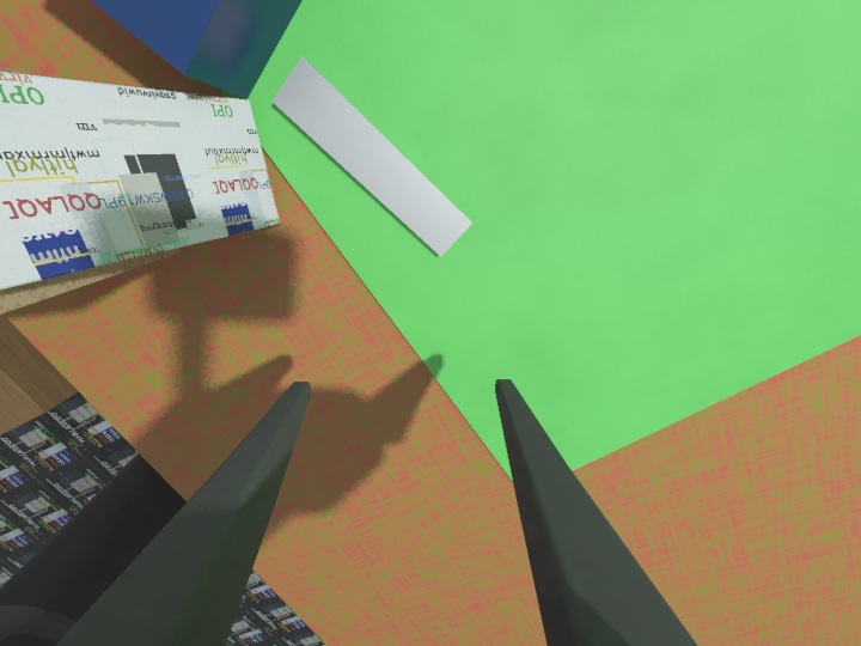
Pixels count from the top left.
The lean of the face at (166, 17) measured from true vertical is 90°.
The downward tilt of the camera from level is 68°.
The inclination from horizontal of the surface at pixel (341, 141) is 0°.
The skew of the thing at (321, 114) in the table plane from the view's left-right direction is 43°.
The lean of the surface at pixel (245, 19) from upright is 0°.
